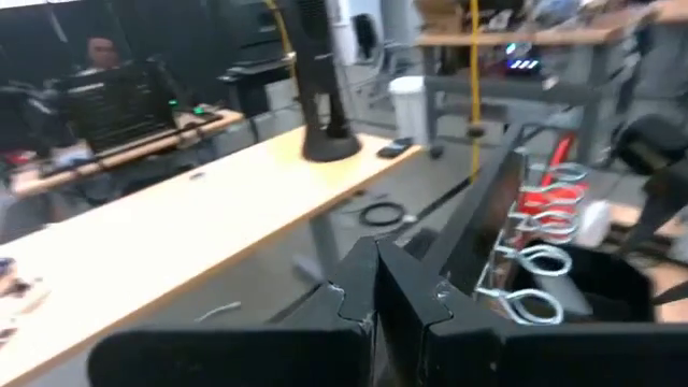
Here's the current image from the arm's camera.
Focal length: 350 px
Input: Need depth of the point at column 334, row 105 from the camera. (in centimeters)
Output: about 141.3 cm
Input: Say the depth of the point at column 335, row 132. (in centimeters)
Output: about 146.7 cm
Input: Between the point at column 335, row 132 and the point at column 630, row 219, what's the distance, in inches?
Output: about 40.2 in
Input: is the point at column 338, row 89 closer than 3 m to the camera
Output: yes
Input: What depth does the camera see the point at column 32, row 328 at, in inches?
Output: about 31.1 in
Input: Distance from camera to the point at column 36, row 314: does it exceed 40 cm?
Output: yes
